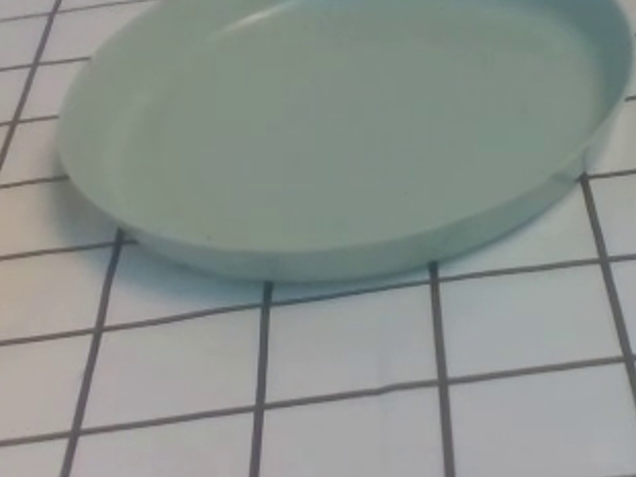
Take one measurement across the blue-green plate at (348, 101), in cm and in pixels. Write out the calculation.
True size: about 18.3 cm
Edges: (63, 168), (632, 54)
Size in the image = sqrt((632 - 63)^2 + (168 - 54)^2) = 580 px
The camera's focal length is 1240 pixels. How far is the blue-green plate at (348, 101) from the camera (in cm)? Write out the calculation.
Depth = focal length * true size / size in the image = 1240 * 18.3 / 580 = 39.1 cm
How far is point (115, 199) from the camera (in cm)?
39.1
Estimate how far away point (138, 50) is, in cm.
44.0
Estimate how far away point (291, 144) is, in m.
0.408
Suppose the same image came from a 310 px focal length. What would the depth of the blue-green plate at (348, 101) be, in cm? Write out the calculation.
Depth = focal length * true size / size in the image = 310 * 18.3 / 580 = 9.8 cm
